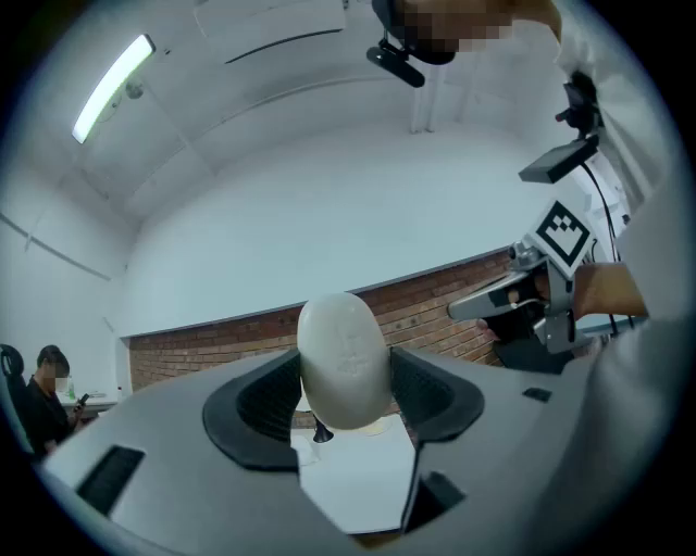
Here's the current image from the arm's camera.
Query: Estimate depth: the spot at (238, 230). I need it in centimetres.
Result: 99.0
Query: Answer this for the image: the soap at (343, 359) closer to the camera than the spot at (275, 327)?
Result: Yes
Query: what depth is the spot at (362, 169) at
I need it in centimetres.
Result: 109.5
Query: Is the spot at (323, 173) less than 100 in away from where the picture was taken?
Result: Yes
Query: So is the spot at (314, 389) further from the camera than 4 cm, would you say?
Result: Yes
